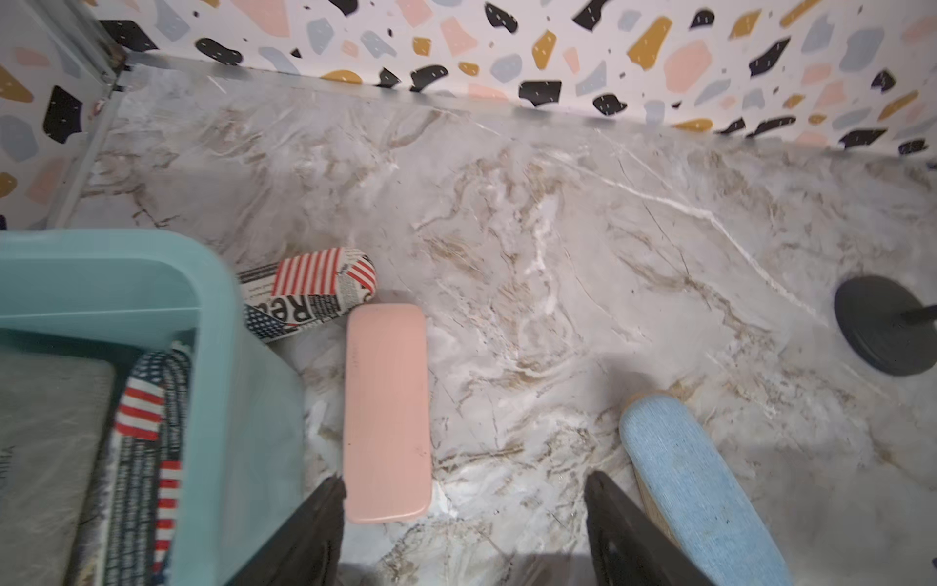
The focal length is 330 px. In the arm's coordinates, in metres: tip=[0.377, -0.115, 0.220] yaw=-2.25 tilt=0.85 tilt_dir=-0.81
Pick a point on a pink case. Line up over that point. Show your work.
Pink case: pixel (389, 411)
Where the gripper would land: (430, 459)
Error right in the image ≈ -0.034 m
Error up in the image ≈ 0.034 m
Image right, in the arm's axes = (cos(yaw), sin(yaw)) = (cos(-2.25), sin(-2.25)) = (-0.628, -0.778)
Image up, in the arm's axes = (-sin(yaw), cos(yaw)) = (0.778, -0.628)
Move = error right * image right + error up * image up = -0.034 * (-0.628, -0.778) + 0.034 * (0.778, -0.628) = (0.048, 0.005) m
New position = tip + move = (0.377, -0.115) + (0.048, 0.005) = (0.425, -0.110) m
Length of the move = sqrt(0.048^2 + 0.005^2) = 0.048 m
Lined up before the move (within 0.02 m)? 0.048 >= 0.02, so no
